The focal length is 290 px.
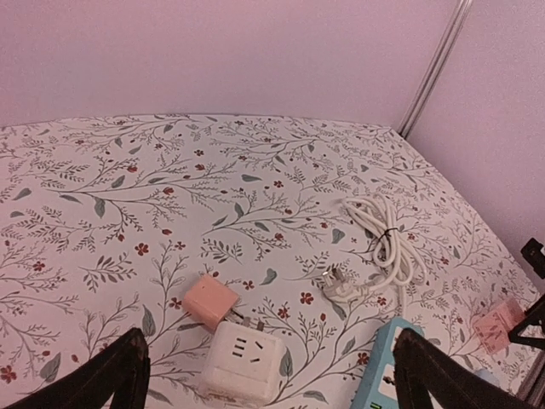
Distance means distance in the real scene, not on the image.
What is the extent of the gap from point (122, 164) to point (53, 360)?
299 mm

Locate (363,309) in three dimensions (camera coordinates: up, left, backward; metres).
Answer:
(-0.133, -0.113, -0.325)

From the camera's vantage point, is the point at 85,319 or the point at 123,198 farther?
the point at 123,198

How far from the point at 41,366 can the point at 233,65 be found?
22.06 inches

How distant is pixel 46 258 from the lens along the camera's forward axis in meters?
0.259

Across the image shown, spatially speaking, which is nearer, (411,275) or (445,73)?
(411,275)

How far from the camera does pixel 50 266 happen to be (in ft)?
0.835

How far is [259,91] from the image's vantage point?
0.588m

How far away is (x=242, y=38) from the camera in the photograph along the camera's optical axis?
19.31 inches

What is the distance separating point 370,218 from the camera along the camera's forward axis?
16.37 inches

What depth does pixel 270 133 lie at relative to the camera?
58.1 centimetres

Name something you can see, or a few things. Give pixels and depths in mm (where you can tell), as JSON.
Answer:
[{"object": "white cube socket", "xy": [243, 362], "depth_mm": 196}, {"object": "coiled white cable", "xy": [387, 239]}, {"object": "small pink plug", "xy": [210, 299], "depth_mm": 261}]

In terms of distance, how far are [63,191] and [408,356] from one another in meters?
0.425

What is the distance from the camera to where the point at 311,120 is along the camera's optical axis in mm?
680

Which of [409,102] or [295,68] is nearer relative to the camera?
[295,68]

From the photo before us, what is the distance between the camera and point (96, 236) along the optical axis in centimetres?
30.2

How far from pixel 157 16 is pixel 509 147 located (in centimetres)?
81.4

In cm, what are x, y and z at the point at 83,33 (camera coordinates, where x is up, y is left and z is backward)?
(28.2, 31.6, -36.5)
